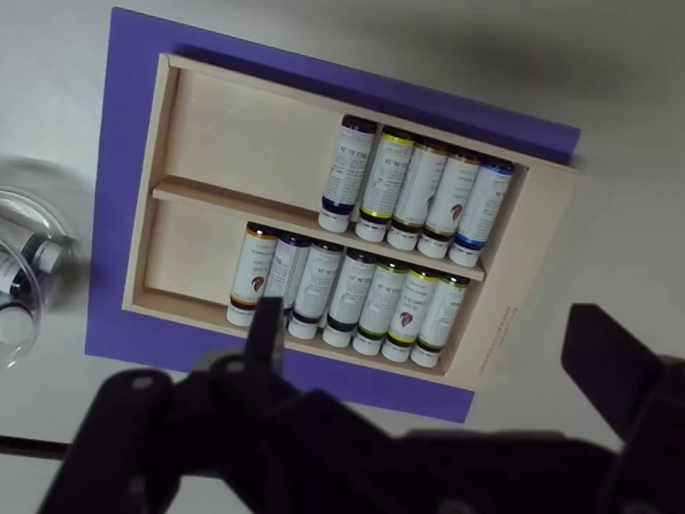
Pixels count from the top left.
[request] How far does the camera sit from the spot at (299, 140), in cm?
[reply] 36.6 centimetres.
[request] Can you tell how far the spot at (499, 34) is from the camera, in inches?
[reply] 13.9 inches.
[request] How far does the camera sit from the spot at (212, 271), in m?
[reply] 0.394 metres.
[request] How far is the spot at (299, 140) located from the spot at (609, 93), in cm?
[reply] 22.0 centimetres.
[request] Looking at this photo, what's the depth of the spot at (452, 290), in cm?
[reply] 38.9 centimetres.
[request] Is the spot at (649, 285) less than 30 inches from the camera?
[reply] Yes.
